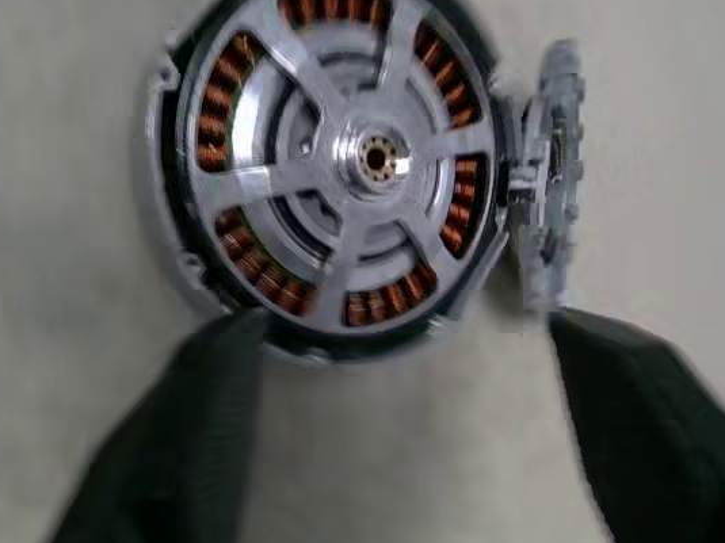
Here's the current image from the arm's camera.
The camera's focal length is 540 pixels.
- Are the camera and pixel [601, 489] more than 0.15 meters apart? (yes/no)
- no
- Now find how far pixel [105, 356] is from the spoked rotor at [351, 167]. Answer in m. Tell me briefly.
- Roughly 0.065 meters.
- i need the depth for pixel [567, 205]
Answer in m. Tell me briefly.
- About 0.144 meters from the camera.
